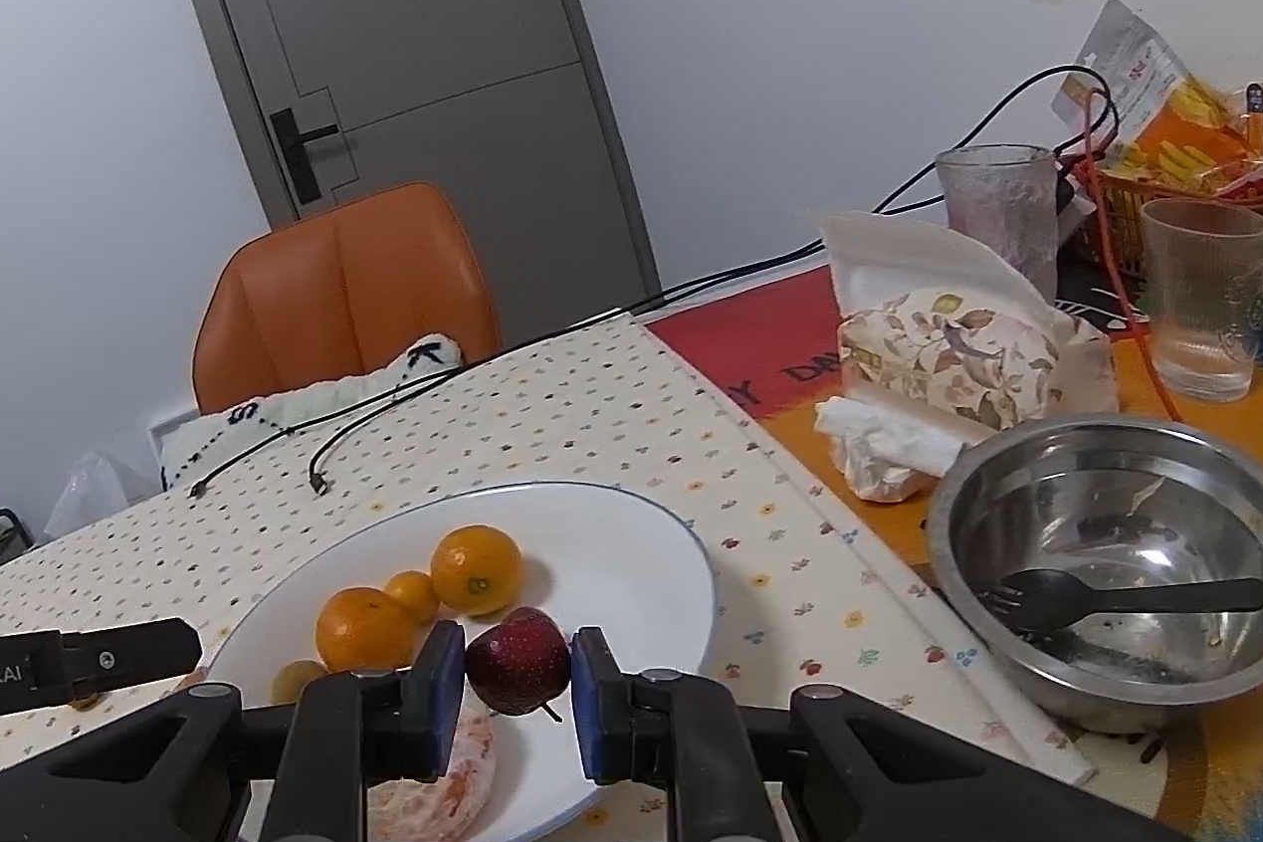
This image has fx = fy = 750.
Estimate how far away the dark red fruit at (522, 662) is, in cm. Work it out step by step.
Physical size: about 1.9 cm
Edge pixels: (478, 695), (562, 634)
Size in the image = sqrt((562 - 478)^2 + (695 - 634)^2) = 104 px
Distance = focal length * physical size / size in the image = 750 * 1.9 / 104 = 13.7 cm
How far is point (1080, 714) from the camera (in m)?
0.162
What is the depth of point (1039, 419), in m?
0.240
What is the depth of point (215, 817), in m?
0.073
